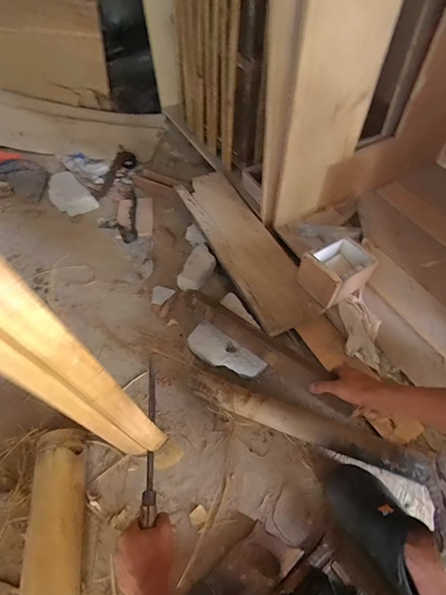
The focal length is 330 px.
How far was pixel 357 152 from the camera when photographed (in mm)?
1046

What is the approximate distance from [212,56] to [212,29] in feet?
0.222

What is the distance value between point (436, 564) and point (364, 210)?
874mm

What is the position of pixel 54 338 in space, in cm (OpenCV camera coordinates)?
(-14.7, 3.6, 29.1)

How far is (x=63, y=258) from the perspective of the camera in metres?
1.123

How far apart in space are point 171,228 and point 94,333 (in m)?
0.465

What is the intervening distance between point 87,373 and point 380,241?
3.102 feet

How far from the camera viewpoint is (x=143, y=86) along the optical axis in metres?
1.487

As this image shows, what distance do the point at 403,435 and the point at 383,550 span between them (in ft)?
0.789

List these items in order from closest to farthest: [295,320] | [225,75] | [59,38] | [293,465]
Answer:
[293,465]
[295,320]
[225,75]
[59,38]

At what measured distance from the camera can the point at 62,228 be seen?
120.1 cm

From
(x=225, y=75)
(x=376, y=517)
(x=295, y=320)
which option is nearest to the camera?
(x=376, y=517)

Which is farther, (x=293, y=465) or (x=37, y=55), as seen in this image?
(x=37, y=55)

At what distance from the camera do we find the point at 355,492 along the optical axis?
2.169ft

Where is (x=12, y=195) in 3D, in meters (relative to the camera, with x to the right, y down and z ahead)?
(-0.848, -0.411, 1.353)

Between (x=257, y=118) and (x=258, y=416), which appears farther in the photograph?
(x=257, y=118)

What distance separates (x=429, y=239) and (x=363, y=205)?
221mm

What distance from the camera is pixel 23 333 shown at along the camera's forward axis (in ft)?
0.875

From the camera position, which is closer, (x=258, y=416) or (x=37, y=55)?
(x=258, y=416)

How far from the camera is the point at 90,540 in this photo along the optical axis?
66.5cm

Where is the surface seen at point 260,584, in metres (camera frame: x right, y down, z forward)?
(0.068, 0.518, 0.591)

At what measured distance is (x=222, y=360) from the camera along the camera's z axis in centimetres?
83.0

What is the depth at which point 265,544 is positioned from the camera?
629mm
